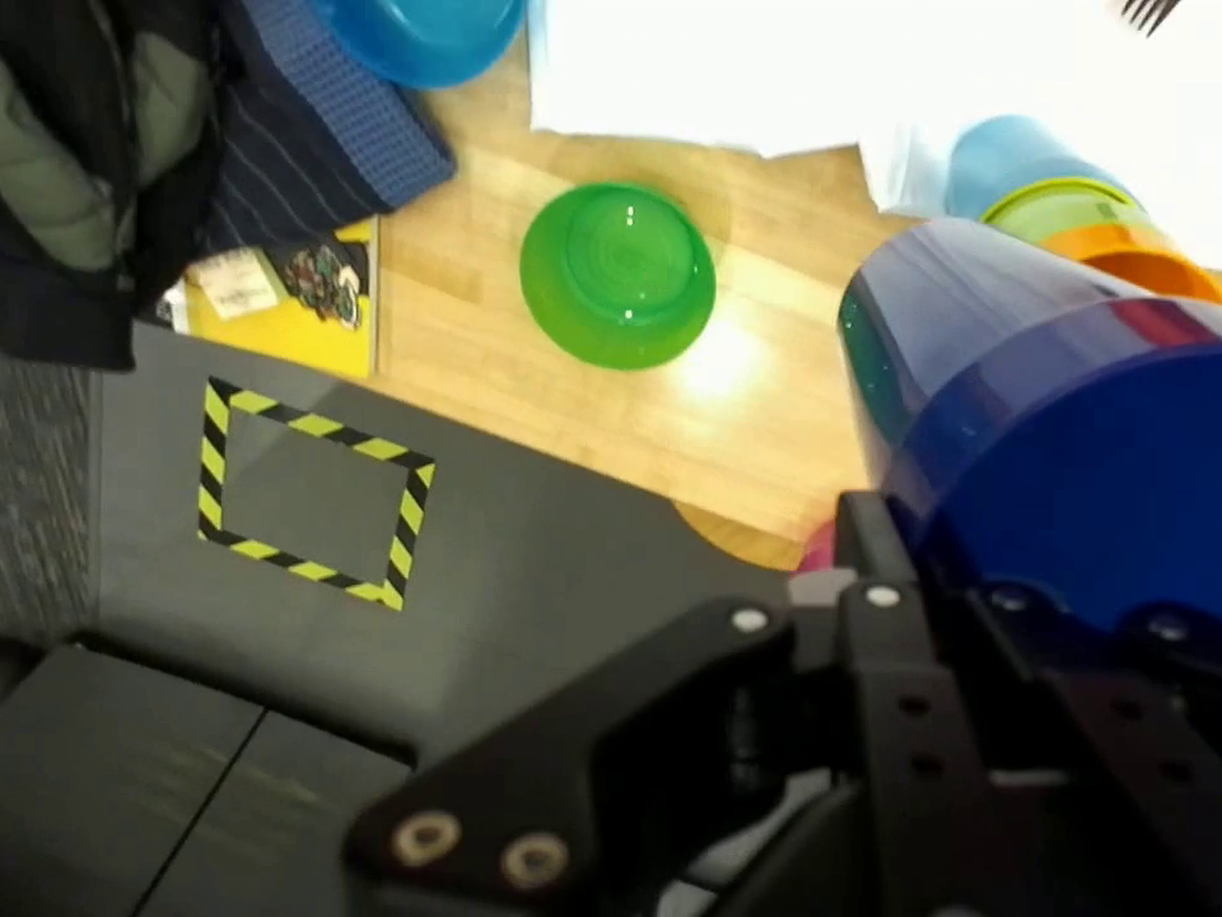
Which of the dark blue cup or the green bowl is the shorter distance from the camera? the dark blue cup
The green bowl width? 11.9 centimetres
